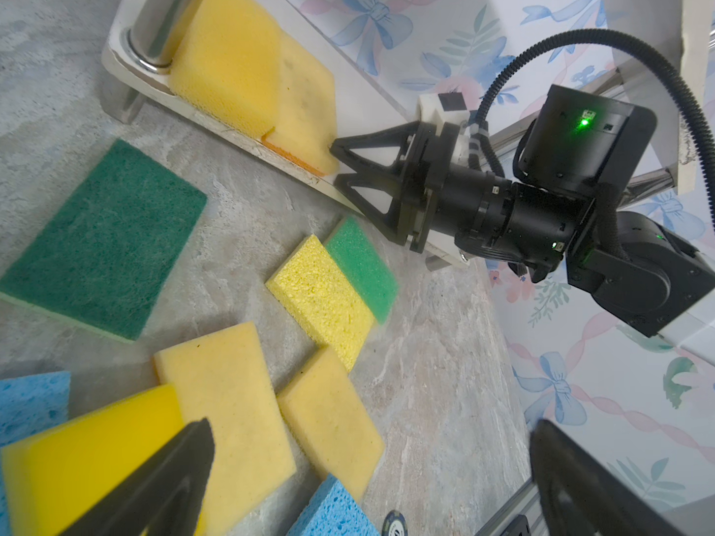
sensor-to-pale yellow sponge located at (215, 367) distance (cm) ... 24
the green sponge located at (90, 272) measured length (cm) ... 11
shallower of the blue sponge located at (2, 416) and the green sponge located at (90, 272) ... blue sponge
